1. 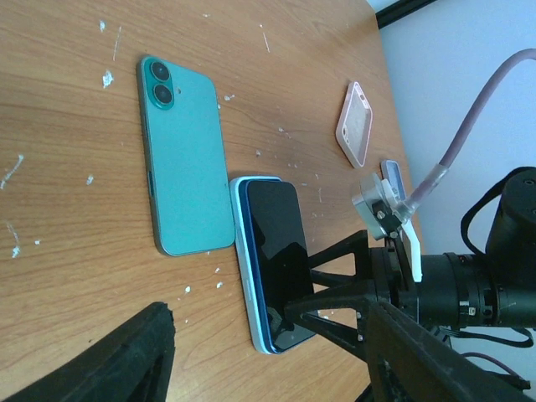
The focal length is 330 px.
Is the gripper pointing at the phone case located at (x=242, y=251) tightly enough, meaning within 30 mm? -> no
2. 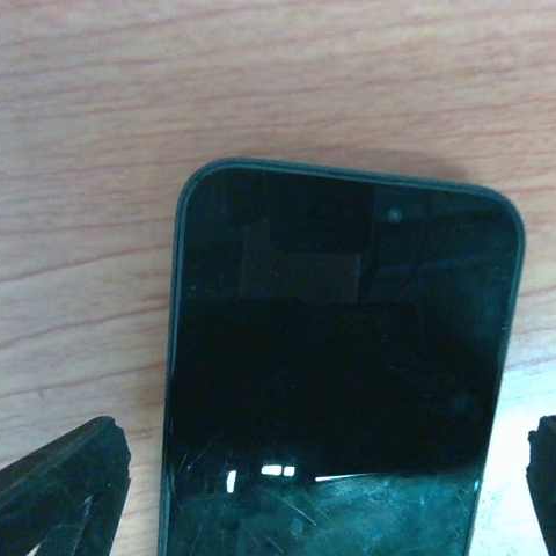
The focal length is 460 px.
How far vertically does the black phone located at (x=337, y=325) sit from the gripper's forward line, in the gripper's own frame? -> up: 24 mm
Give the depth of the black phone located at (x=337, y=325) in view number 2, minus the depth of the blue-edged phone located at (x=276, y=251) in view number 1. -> -198 mm
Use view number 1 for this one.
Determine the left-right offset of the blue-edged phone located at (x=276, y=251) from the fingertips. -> right: 7 mm
